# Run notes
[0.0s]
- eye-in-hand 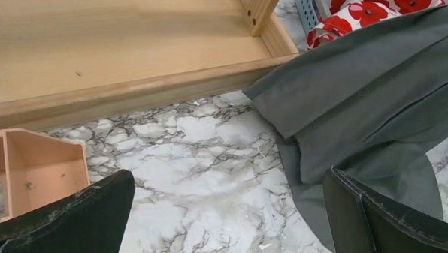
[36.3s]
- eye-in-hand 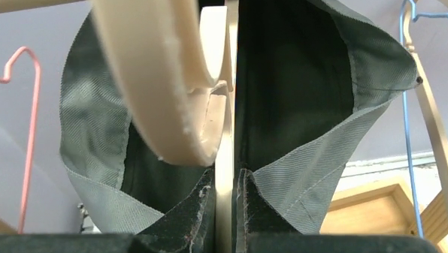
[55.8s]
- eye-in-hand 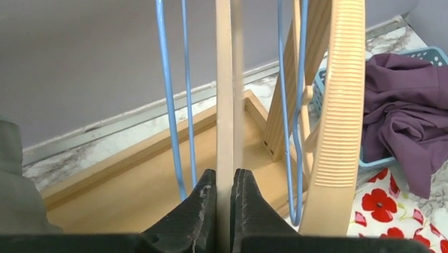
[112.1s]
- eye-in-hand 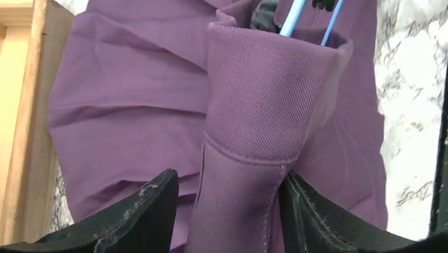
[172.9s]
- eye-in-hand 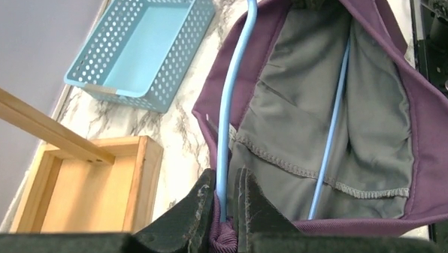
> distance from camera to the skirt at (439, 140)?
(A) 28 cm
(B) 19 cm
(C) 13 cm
B
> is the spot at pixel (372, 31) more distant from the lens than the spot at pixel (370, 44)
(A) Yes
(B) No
B
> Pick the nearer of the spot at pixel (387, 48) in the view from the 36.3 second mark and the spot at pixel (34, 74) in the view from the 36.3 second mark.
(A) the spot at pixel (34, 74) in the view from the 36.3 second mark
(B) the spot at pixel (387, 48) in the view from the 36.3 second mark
B
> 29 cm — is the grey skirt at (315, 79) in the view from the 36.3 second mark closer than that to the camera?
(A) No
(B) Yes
B
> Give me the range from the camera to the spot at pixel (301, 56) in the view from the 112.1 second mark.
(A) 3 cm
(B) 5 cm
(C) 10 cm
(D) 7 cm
C
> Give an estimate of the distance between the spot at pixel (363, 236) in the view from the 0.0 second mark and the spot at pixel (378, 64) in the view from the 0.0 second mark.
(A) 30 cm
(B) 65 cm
A
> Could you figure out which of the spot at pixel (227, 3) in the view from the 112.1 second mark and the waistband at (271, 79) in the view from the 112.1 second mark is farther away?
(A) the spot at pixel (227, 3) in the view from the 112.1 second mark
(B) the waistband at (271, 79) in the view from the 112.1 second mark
A
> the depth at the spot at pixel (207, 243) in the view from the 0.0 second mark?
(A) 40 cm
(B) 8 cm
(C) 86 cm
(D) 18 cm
A
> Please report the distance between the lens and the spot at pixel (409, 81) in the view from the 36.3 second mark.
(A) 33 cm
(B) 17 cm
B
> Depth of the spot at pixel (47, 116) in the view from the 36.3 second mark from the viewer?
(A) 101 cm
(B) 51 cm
B
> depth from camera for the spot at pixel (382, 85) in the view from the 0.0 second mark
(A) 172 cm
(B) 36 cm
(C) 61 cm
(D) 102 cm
B
